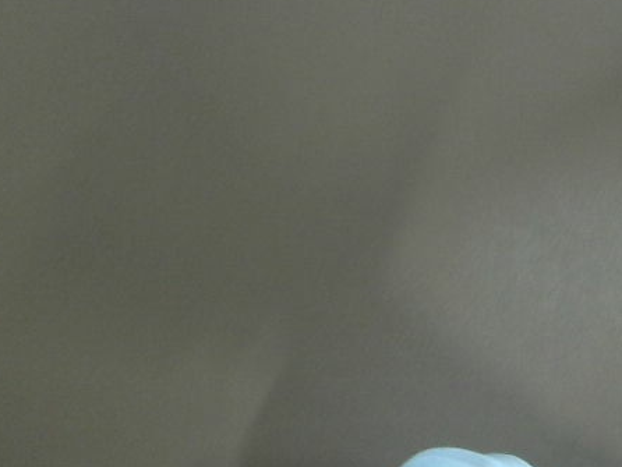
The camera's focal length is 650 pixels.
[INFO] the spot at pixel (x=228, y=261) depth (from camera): 8.7 inches.
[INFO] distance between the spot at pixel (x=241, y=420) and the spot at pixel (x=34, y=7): 6.2 inches.
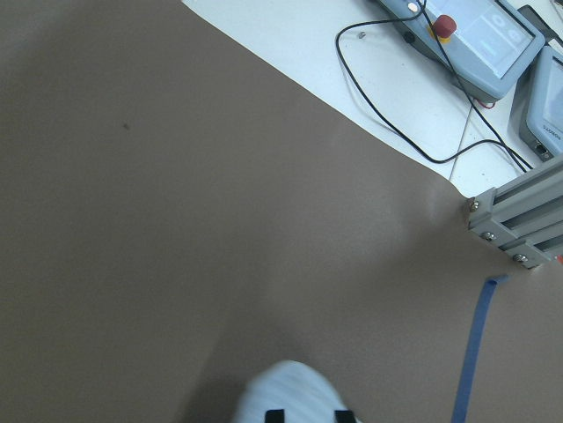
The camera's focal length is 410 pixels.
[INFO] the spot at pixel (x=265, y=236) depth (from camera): 10.3 inches.
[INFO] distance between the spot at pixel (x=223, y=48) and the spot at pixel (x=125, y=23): 2.8 inches.
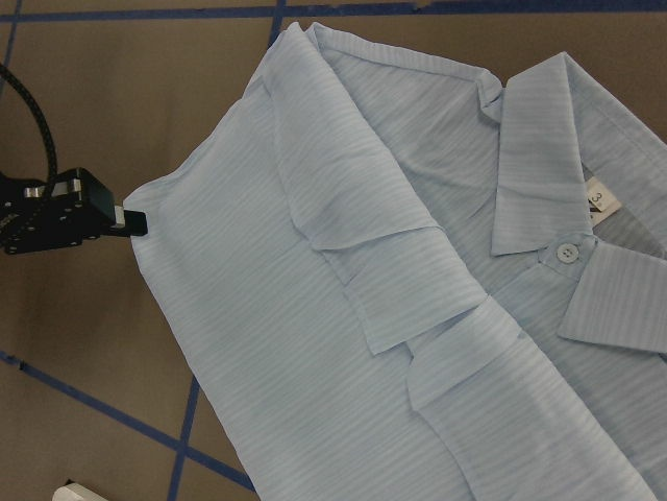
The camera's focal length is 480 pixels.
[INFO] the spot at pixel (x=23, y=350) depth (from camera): 20.4 inches.
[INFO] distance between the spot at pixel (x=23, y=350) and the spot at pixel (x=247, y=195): 12.7 inches.
